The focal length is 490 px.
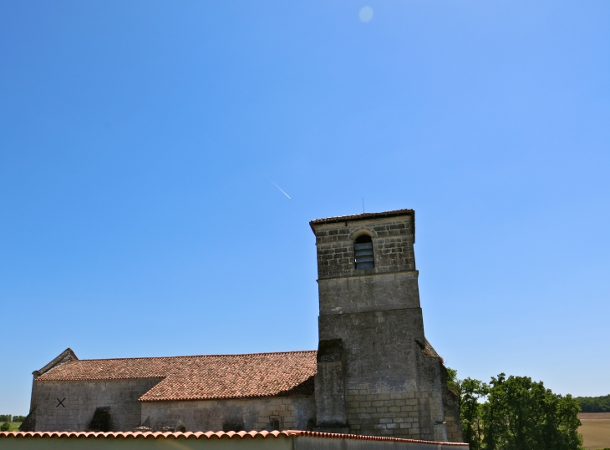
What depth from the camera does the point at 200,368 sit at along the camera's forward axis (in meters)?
22.3

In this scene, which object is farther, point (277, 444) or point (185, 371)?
point (185, 371)

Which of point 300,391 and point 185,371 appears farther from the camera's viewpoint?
point 185,371

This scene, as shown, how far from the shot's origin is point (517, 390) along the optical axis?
119 feet

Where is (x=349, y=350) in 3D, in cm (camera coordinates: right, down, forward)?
(160, 449, 1762)

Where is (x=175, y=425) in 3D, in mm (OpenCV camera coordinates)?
(-4982, 7738, 19000)

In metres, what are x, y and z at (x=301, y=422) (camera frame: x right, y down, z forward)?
(-0.14, 7.14, 17.75)

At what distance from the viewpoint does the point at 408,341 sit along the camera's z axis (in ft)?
56.4

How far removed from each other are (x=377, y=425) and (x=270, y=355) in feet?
23.9

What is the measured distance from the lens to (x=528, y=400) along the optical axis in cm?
3584

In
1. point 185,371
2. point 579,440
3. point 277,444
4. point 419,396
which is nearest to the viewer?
point 277,444

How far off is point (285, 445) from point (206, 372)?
53.3 ft

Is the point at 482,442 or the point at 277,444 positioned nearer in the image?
the point at 277,444

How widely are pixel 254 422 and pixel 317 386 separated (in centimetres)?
312

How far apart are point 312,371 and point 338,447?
12.2m

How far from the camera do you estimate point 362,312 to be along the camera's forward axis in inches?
705

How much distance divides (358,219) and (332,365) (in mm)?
5586

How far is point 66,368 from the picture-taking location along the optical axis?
24578mm

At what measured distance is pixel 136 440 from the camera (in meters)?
7.22

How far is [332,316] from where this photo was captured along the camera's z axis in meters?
18.1

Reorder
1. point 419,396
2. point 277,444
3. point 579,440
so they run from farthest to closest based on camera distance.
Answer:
point 579,440
point 419,396
point 277,444

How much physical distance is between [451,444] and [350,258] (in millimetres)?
7104

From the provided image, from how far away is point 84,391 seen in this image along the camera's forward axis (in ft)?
74.7
